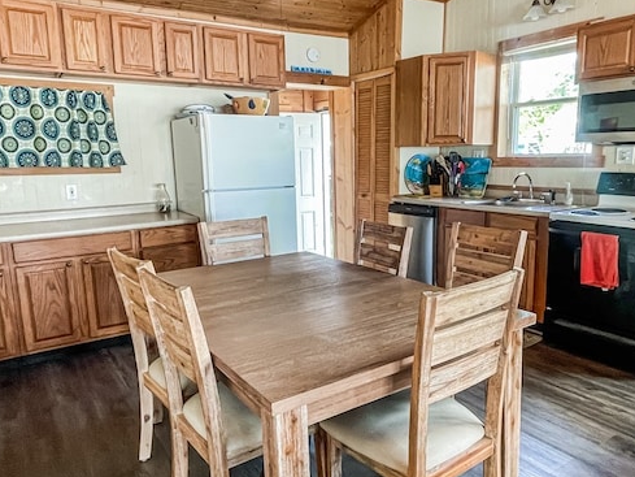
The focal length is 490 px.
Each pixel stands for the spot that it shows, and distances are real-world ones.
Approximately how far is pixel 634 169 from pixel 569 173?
469 millimetres

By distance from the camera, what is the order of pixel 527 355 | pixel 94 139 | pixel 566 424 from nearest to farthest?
pixel 566 424 < pixel 527 355 < pixel 94 139

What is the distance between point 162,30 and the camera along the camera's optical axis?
3.66 meters

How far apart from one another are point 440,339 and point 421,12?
398 cm

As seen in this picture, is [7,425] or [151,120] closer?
[7,425]

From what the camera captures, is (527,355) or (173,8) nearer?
(527,355)

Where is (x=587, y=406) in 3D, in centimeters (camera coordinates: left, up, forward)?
(-138, -86, 241)

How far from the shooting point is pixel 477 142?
4063mm

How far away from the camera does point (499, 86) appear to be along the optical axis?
408 centimetres

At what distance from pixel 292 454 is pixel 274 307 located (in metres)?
0.67

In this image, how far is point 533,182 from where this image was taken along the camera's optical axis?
3.87 m

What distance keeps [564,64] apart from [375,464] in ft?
11.5

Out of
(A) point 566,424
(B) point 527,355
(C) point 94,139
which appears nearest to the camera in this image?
(A) point 566,424

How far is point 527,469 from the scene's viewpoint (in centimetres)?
194

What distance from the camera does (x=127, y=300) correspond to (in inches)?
74.8

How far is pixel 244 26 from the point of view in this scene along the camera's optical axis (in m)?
4.24

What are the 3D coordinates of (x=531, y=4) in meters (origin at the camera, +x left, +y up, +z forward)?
(-1.69, 1.84, 3.76)

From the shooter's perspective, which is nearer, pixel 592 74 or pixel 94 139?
pixel 592 74

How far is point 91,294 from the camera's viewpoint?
3290mm

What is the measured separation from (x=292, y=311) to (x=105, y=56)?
2.69 meters

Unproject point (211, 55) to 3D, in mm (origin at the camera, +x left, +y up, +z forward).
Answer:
(830, 1437, 3869)

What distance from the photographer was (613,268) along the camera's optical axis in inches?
107

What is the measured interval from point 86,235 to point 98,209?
2.16ft
